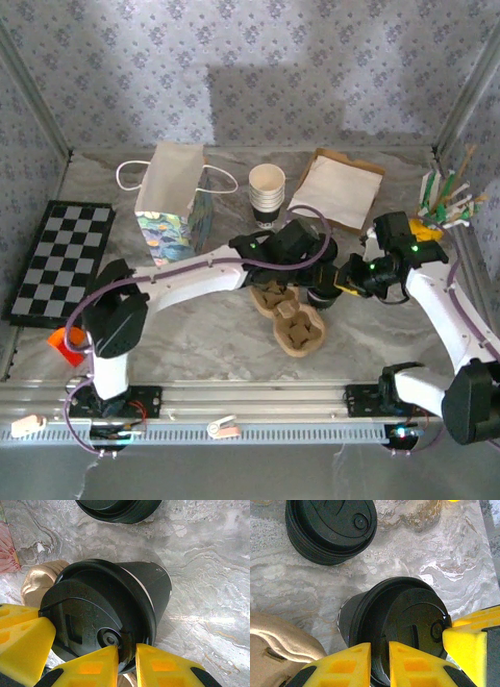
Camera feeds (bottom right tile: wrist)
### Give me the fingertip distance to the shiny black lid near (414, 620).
about 3.2 centimetres

